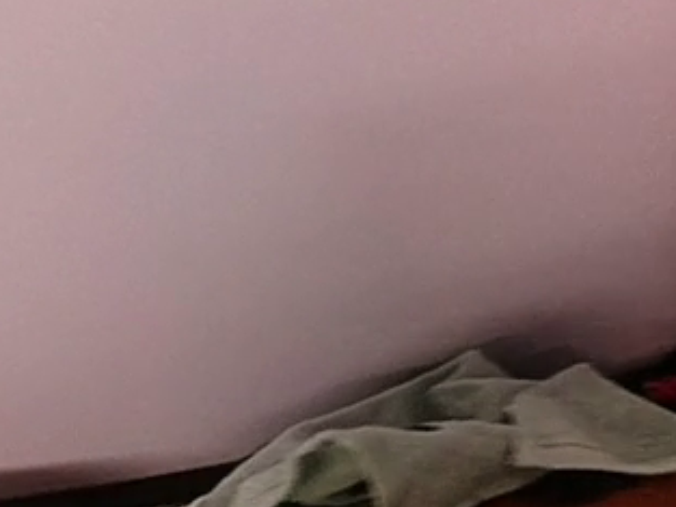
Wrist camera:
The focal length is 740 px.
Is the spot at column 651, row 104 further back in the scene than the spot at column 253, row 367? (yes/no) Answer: No
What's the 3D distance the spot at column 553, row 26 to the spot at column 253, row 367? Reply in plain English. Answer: I get 245 mm.
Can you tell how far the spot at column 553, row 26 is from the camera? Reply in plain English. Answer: 306 mm or so.
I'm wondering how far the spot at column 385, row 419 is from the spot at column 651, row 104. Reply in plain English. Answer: Around 208 mm, point to point.
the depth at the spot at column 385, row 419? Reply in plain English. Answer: Estimated at 377 mm.
